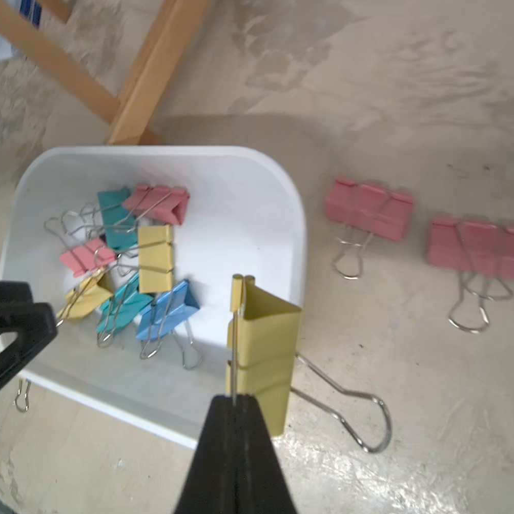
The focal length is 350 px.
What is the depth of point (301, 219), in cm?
19.0
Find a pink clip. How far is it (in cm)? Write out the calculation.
Location: (374, 208)
Edge pixels: (328, 195), (409, 220)
Span in the image = √((409 − 328)² + (220 − 195)²) = 85 px
Real span ≈ 5.1 cm
Distance = focal length × real span ÷ span in the image = 350 × 5.1 ÷ 85 = 21.0 cm
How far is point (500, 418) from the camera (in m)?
0.194
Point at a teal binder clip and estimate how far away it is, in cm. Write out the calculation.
Location: (118, 219)
Edge pixels: (113, 191), (123, 249)
Span in the image = √((123 − 113)² + (249 − 191)²) = 59 px
Real span ≈ 5.0 cm
Distance = focal length × real span ÷ span in the image = 350 × 5.0 ÷ 59 = 29.7 cm
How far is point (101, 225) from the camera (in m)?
0.311
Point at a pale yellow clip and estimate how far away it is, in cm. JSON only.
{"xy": [94, 294], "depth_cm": 30.0}
